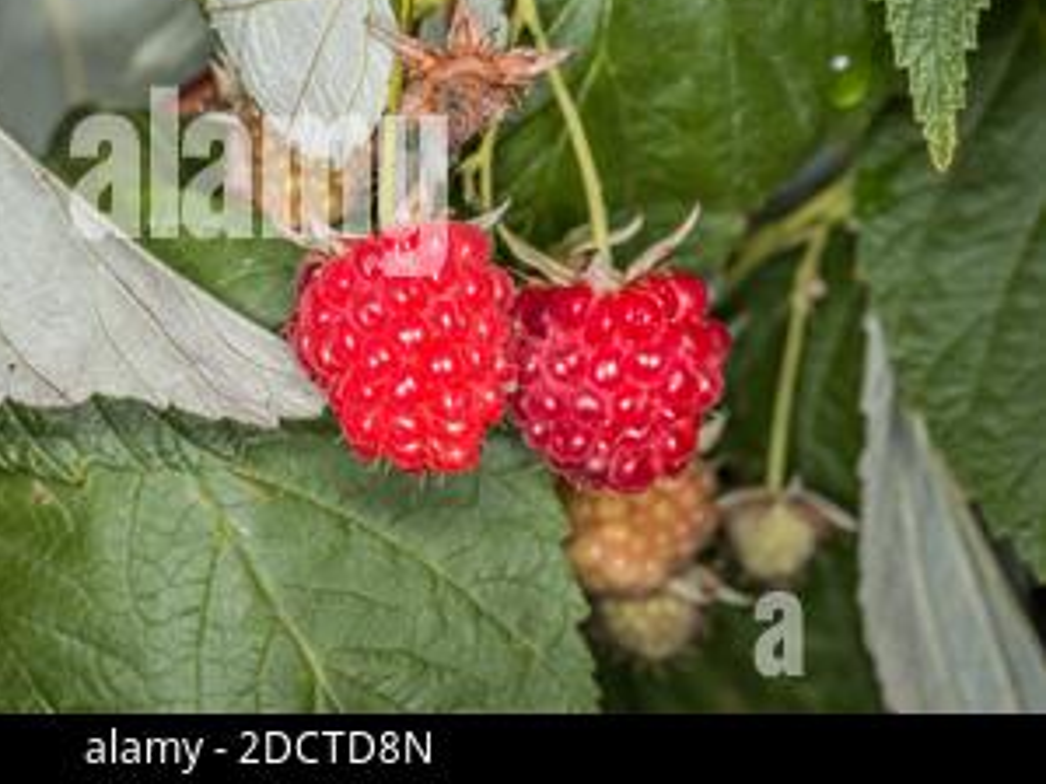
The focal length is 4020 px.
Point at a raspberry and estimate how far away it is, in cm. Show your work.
Pixel: (411, 344)
Endpoints: (393, 229), (432, 470)
Span in the image = √((432 − 393)² + (470 − 229)²) = 244 px
Physical span ≈ 2.0 cm
Depth = focal length × physical span ÷ span in the image = 4020 × 2.0 ÷ 244 = 33.0 cm
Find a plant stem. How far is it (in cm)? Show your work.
Pixel: (795, 355)
Endpoints: (771, 491), (816, 225)
Span in the image = √((816 − 771)² + (491 − 225)²) = 270 px
Physical span ≈ 2.7 cm
Depth = focal length × physical span ÷ span in the image = 4020 × 2.7 ÷ 270 = 40.2 cm
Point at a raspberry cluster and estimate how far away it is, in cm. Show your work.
Pixel: (505, 351)
Endpoints: (292, 323), (718, 397)
Span in the image = √((718 − 292)² + (397 − 323)²) = 432 px
Physical span ≈ 3.6 cm
Depth = focal length × physical span ÷ span in the image = 4020 × 3.6 ÷ 432 = 33.5 cm
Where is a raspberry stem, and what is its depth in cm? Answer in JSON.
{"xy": [533, 1], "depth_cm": 35.2}
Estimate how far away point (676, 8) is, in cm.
36.4
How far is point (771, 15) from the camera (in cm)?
36.4
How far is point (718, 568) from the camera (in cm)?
40.0
